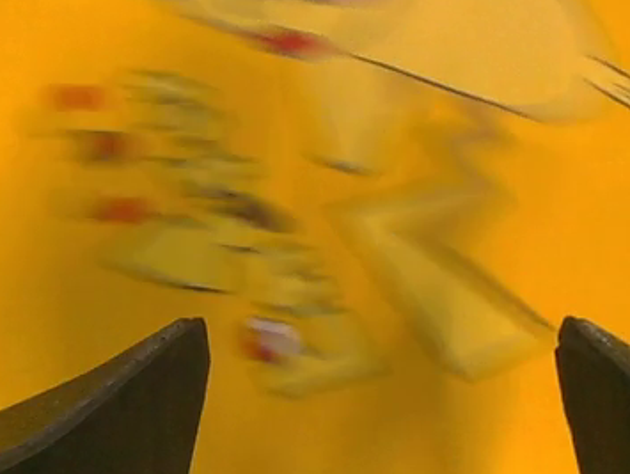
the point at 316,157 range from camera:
10.1 inches
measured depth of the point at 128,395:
4.3 inches
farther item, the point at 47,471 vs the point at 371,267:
the point at 371,267
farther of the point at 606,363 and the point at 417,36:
the point at 417,36
